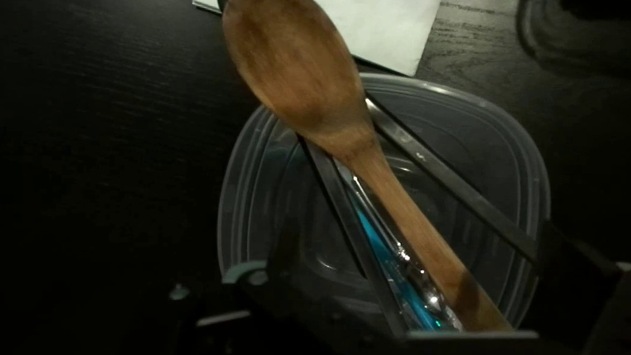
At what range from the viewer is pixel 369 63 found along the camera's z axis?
0.31 m

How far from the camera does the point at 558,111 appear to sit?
30.0cm

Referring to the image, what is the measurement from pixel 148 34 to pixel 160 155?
0.09 metres

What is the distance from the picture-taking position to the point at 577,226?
301mm

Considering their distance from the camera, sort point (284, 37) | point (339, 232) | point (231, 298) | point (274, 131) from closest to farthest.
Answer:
point (231, 298), point (284, 37), point (274, 131), point (339, 232)

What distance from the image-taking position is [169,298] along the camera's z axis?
0.11 meters

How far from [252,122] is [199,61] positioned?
0.11 m

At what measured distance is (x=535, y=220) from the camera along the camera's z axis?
0.23 metres

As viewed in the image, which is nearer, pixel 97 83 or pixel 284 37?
pixel 284 37

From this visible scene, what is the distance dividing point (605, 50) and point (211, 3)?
0.27 metres

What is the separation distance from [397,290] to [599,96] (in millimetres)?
199

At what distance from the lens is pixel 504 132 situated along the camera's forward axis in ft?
0.74

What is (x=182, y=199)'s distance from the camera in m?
0.33

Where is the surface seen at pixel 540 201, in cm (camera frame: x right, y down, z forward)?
(11.8, 1.2, 22.6)

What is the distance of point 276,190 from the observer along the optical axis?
0.26 meters

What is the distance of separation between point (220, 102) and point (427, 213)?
6.56 inches

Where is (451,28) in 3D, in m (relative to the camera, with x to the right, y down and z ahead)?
(0.095, -0.104, 0.306)

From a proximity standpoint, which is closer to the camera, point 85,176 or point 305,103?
point 305,103

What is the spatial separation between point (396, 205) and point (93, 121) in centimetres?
24.3

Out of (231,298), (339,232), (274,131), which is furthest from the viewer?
(339,232)

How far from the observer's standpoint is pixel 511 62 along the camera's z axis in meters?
0.30

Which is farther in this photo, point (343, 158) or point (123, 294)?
point (123, 294)

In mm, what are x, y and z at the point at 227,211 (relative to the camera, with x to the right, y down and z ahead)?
(-48, 19, 243)
